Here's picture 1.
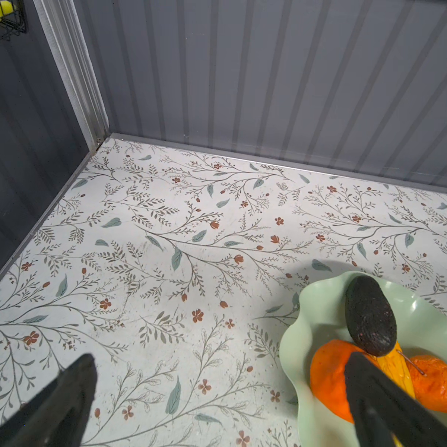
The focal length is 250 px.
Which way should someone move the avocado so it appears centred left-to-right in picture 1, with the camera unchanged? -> left
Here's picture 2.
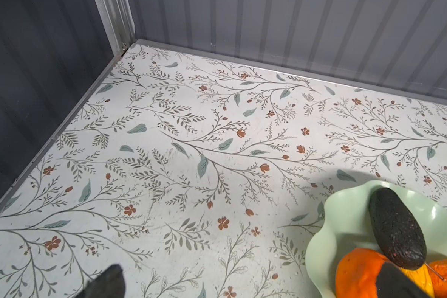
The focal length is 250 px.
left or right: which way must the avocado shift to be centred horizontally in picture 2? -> left
